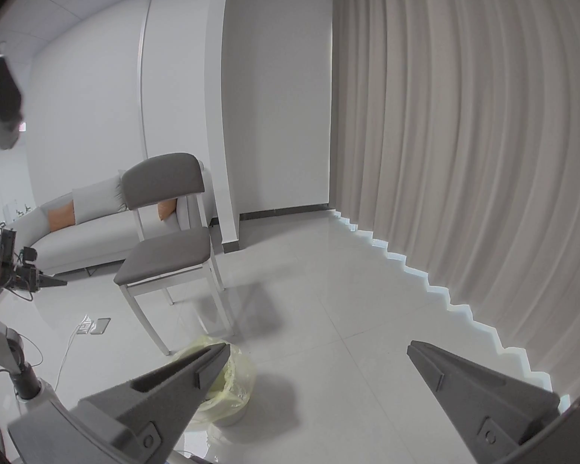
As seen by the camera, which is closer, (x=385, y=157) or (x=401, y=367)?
(x=401, y=367)

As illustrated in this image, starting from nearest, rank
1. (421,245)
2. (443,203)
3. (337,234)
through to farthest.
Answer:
(443,203)
(421,245)
(337,234)

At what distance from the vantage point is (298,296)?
3.474 feet

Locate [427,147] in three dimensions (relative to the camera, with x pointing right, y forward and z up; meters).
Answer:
(0.779, 0.915, 0.516)

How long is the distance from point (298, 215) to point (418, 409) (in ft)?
7.01

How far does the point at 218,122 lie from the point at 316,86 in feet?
4.35

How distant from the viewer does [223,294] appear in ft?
3.65

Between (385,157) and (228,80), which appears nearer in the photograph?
(385,157)

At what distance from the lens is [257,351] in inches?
29.48

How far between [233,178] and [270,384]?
181.9cm

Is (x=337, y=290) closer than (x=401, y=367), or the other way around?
(x=401, y=367)

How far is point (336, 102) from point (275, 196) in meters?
1.27

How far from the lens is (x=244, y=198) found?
2.18 meters

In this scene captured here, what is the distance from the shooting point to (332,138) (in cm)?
210.8

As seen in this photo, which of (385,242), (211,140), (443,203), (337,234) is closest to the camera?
(443,203)

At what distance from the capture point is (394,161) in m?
1.25

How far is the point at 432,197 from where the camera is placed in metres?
0.95

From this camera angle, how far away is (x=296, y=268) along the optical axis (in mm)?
1325

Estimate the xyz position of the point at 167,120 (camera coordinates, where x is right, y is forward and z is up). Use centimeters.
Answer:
(-127.1, 170.6, 114.4)

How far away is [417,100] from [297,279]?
1375 millimetres

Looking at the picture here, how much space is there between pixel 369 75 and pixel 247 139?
130.2 centimetres

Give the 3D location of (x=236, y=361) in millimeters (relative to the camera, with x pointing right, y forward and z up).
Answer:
(-165, 483, -367)

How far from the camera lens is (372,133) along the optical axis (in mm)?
1399
